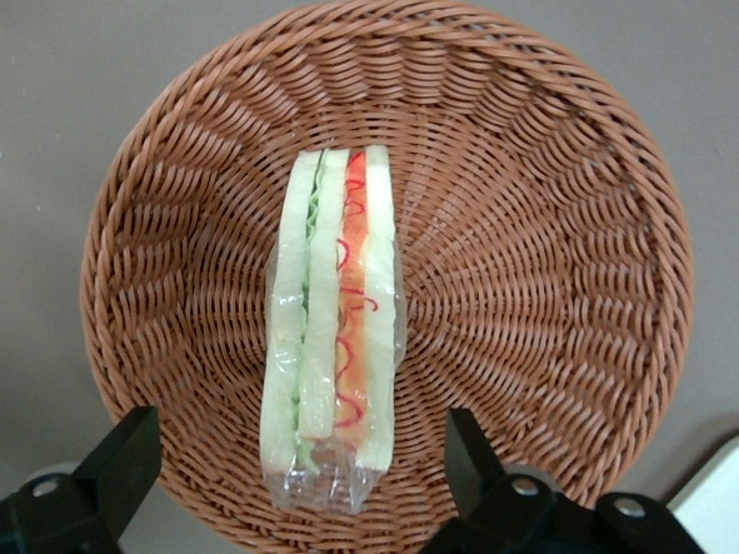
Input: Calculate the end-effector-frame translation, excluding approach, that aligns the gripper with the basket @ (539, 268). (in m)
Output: Right by 0.122 meters, up by 0.030 meters.
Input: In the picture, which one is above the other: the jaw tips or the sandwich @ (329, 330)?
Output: The sandwich @ (329, 330).
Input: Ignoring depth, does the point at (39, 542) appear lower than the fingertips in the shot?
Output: Yes.
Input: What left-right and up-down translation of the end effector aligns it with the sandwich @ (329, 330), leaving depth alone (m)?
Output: Right by 0.007 meters, up by 0.023 meters.
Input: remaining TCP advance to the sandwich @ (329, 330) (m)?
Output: Around 0.022 meters.
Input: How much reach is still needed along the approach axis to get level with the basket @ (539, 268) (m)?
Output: Around 0.110 meters.
